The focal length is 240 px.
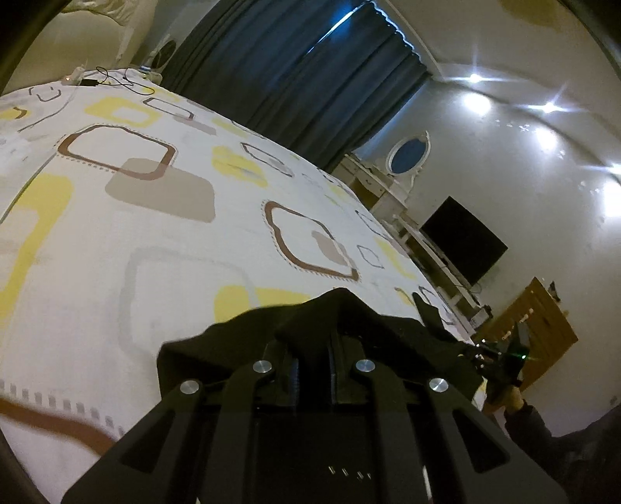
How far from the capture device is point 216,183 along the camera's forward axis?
45.9cm

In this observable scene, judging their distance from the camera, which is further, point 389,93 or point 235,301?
point 389,93

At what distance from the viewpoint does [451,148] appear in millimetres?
2361

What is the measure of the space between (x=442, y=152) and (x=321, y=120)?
1.642 m

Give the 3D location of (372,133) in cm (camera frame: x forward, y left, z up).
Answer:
(312.5, -88.5, 187.2)

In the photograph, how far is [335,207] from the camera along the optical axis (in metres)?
1.011

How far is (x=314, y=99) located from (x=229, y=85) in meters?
1.098

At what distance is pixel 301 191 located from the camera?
0.846 m

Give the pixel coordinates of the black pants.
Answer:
(349, 330)

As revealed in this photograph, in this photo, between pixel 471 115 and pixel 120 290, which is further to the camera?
pixel 471 115

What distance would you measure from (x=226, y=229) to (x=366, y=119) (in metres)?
3.423

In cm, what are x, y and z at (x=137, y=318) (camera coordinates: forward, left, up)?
(16.3, 15.5, -5.3)

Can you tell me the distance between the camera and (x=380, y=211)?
2.593 metres

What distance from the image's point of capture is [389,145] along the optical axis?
10.255 ft

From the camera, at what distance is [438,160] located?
2486 mm

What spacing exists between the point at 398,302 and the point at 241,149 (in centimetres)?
74.5

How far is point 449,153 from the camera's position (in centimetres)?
238.4

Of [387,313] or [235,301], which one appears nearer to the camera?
[235,301]
